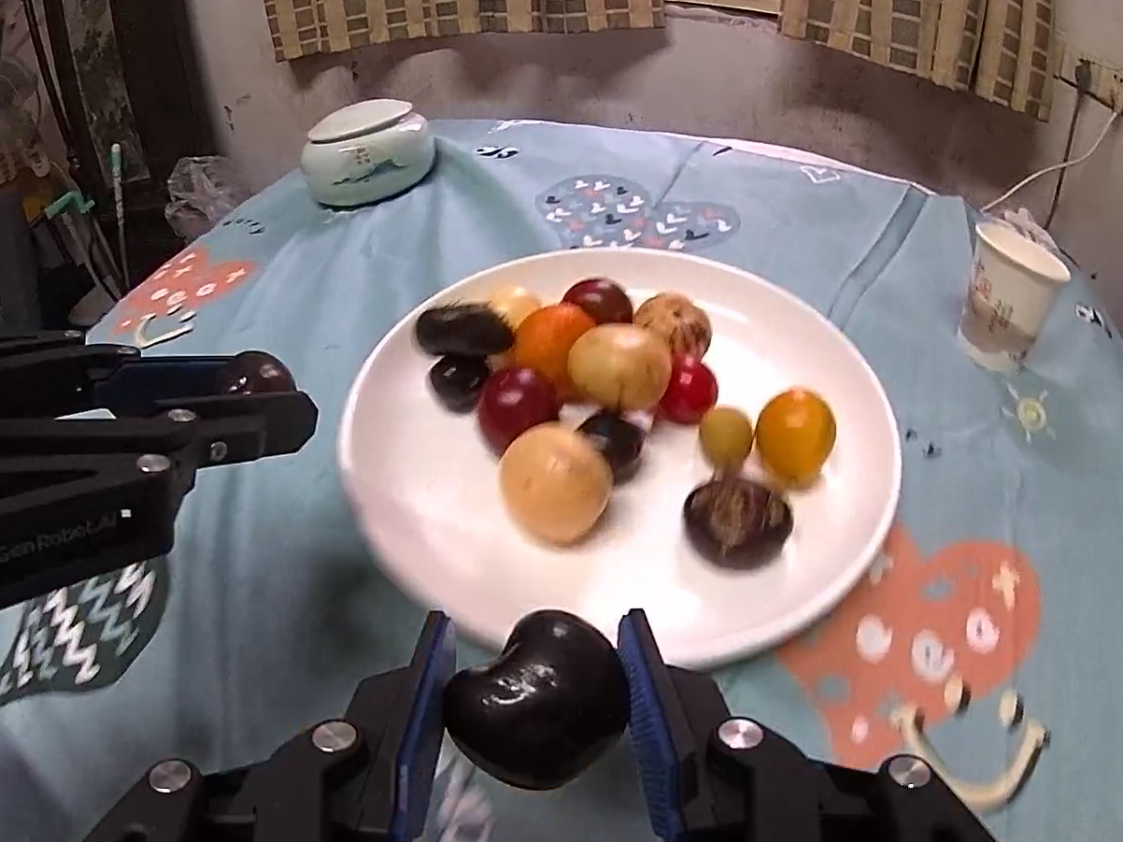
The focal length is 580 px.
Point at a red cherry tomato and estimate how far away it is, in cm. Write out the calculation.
Location: (689, 395)
Endpoints: (681, 423), (700, 360)
Apparent span = √((700 − 681)² + (423 − 360)²) = 66 px
Physical span ≈ 3.1 cm
Depth = focal length × physical span ÷ apparent span = 580 × 3.1 ÷ 66 = 27.2 cm
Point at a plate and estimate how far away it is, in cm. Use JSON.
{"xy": [415, 463], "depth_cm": 26.5}
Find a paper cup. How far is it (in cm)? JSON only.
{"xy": [1016, 282], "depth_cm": 23.9}
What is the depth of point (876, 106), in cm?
71.6
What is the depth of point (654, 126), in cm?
93.7
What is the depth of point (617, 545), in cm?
23.4
